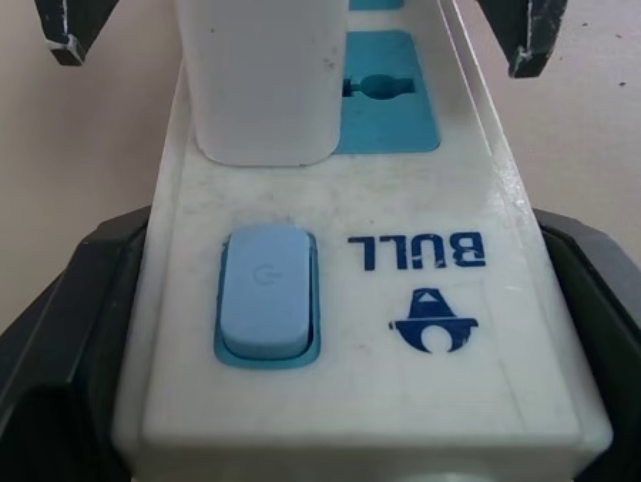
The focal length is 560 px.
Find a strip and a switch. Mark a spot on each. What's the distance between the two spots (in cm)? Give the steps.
Strip: pixel (445, 308), depth ≈ 7.2 cm
Switch: pixel (268, 297), depth ≈ 7.1 cm
Offset across the image ≈ 2.3 cm
Depth offset = 7.2 - 7.1 = 0.1 cm
Total distance = √(offset across the image² + depth offset²) = √(2.3² + 0.1²) = 2.3 cm
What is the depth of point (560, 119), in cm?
14.8
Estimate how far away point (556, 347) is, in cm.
6.8
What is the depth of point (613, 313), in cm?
6.6
